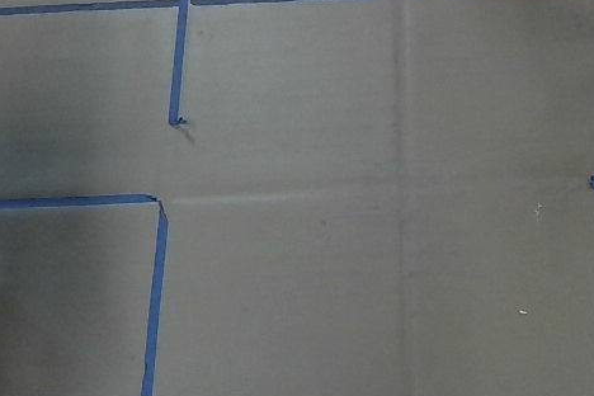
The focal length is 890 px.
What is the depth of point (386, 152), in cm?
90.1
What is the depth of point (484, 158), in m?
0.893
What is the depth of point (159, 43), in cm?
97.7
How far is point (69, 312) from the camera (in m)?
0.854
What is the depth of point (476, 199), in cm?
87.3
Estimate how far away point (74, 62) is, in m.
0.974
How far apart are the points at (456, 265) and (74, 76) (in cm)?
46.6
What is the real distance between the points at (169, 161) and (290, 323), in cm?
21.9
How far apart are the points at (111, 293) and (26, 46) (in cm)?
32.2
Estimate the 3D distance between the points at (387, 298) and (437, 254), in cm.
6.5
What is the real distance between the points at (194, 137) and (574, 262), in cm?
40.6
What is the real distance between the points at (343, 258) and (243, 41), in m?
0.277
